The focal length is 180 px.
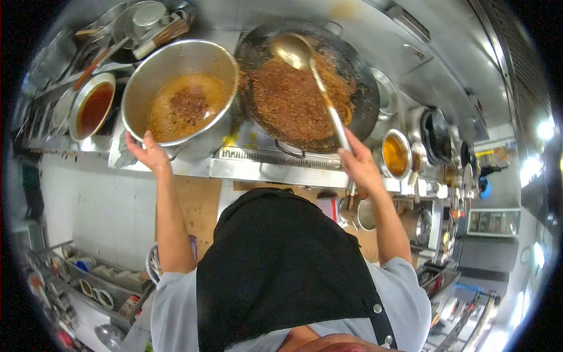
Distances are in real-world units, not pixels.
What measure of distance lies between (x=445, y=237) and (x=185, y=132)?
2.263 m

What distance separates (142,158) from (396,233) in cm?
66.4

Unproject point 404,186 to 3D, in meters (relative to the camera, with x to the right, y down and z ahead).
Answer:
(0.794, 0.061, 1.005)

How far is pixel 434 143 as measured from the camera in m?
1.139

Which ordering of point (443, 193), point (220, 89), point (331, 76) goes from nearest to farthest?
point (220, 89) → point (331, 76) → point (443, 193)

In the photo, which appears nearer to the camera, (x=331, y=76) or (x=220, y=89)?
(x=220, y=89)

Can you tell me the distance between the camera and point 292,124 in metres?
0.642

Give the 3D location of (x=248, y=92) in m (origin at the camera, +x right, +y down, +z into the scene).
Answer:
(-0.129, -0.306, 0.596)

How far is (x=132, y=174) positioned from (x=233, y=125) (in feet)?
4.189

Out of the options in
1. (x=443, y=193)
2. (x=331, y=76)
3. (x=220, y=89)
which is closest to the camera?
(x=220, y=89)

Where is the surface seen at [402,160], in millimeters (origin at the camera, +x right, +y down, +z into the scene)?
(745, -104, 961)

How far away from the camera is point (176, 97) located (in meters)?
0.550

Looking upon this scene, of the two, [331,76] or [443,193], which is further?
[443,193]

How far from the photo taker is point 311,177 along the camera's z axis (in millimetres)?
845

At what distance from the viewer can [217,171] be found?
72.5cm

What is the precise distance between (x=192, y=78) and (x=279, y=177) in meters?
0.568

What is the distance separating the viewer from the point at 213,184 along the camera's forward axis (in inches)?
69.46

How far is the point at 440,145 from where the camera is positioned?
3.833 ft

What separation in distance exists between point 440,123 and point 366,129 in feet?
4.179

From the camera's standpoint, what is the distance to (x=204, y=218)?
1536mm

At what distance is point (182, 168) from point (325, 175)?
64.8cm

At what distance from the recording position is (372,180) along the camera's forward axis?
381 millimetres
